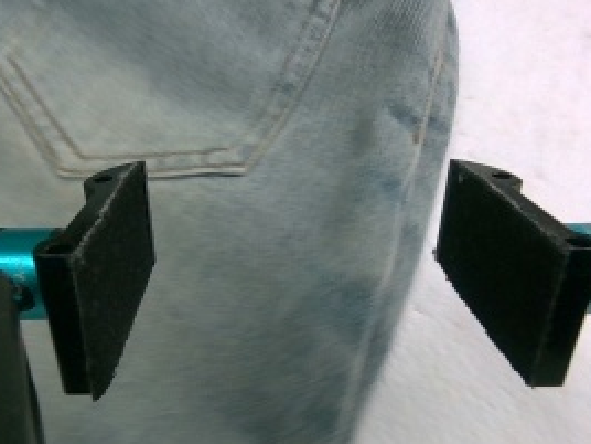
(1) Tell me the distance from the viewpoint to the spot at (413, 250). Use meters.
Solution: 0.15 meters.
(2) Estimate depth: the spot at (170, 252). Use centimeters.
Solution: 15 centimeters.
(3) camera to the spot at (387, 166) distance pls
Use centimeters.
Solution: 16 centimeters.
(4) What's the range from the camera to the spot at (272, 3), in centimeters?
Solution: 18 centimeters.
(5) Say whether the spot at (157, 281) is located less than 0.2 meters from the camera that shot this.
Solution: Yes.
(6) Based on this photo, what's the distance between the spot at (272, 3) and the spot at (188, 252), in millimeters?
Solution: 100 millimeters.
